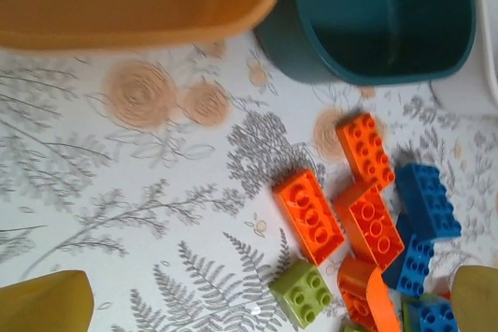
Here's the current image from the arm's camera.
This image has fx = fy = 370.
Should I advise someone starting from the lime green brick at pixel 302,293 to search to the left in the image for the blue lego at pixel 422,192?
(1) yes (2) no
(2) no

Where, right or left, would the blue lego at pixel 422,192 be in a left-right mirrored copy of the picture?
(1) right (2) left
(2) left

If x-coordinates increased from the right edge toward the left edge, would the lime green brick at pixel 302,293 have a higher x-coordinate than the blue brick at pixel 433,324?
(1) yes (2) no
(1) yes

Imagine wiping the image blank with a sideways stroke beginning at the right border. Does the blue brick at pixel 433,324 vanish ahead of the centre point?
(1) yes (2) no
(1) yes

